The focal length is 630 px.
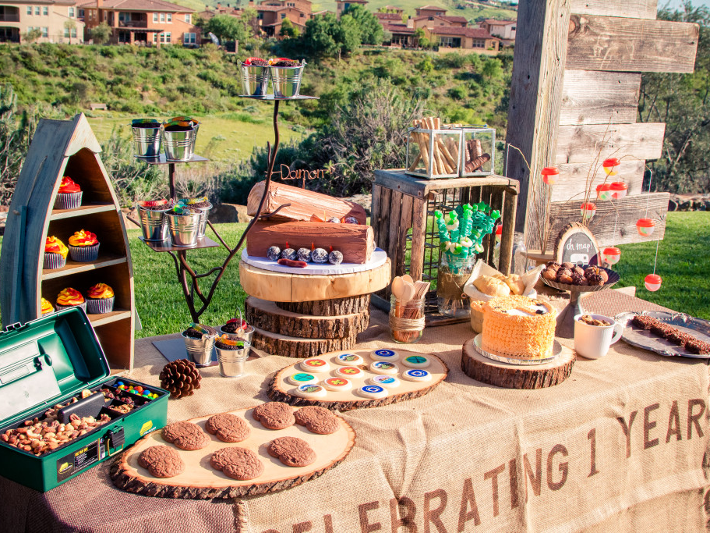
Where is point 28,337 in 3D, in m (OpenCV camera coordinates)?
(-1.02, 0.22, 1.94)

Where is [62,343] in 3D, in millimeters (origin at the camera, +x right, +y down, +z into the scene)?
(-960, 254, 2039)

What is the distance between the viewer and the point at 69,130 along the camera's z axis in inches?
81.7

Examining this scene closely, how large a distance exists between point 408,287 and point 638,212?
92.7 inches

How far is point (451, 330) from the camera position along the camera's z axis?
2929 millimetres

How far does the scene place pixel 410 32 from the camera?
44978 millimetres

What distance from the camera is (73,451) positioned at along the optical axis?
1.62 m

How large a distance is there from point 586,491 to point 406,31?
46514 mm

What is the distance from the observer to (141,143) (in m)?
2.31

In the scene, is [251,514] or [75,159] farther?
[75,159]

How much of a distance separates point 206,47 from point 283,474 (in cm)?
3862

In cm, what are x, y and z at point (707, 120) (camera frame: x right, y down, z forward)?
(1027, -425, 1854)

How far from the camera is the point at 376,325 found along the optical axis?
2888 mm

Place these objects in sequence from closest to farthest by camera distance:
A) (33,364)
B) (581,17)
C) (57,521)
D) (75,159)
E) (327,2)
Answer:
(57,521) → (33,364) → (75,159) → (581,17) → (327,2)

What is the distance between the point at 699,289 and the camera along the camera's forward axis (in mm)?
6236

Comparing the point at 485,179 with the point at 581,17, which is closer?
the point at 485,179

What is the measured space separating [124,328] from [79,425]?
27.1 inches

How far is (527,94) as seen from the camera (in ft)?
11.6

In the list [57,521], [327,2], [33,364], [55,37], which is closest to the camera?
[57,521]

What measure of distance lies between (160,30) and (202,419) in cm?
4301

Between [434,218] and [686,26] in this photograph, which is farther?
[686,26]

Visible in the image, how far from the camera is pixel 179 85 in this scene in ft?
107

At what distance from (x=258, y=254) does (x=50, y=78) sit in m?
33.6
